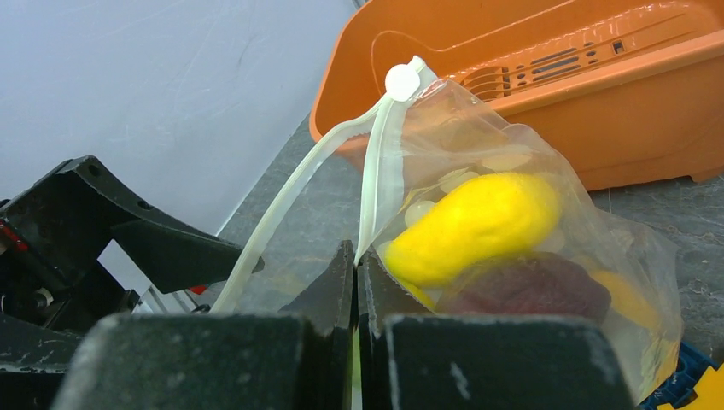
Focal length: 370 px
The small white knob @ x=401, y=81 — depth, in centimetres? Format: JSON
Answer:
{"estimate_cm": 16}
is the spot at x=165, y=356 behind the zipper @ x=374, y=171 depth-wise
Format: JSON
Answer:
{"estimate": false}
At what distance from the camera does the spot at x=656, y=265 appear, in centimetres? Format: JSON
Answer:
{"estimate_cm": 28}
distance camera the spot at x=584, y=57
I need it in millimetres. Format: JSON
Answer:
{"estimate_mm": 426}
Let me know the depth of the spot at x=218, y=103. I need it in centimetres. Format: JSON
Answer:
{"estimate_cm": 70}
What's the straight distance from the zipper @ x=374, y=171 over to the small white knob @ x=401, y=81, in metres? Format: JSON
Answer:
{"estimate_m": 0.05}
